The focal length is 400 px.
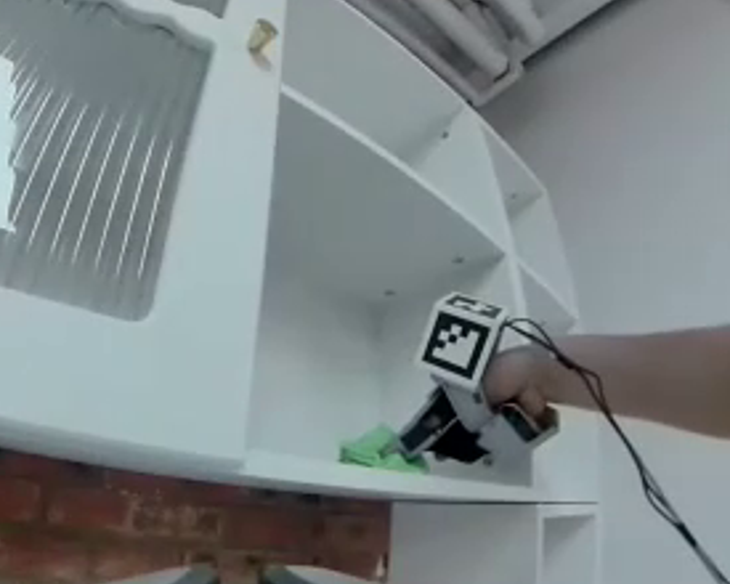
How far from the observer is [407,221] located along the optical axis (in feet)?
1.712

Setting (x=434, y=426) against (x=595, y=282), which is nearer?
(x=434, y=426)

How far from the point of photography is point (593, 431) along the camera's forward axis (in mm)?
676

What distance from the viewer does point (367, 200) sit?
483 millimetres

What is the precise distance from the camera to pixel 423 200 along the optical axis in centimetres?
48.9

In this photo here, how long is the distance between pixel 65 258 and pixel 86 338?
44 millimetres

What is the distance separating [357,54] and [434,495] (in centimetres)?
63.7

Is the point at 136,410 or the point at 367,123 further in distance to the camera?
the point at 367,123

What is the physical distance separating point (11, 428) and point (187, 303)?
0.103 m

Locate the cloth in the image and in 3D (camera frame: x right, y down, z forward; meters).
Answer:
(388, 452), at (0.033, 0.176, 0.432)

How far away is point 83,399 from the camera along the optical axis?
135 mm

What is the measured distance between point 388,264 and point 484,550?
406mm

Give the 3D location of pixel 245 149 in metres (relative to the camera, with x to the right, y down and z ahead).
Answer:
(-0.075, -0.098, 0.261)

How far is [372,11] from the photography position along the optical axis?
1156 millimetres

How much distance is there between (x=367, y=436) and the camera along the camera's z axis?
0.457 m

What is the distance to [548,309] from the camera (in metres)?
0.726

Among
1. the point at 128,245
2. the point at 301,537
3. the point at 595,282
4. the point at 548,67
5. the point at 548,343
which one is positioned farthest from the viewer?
the point at 548,67

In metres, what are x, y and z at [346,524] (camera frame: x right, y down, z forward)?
(-0.013, 0.374, 0.592)
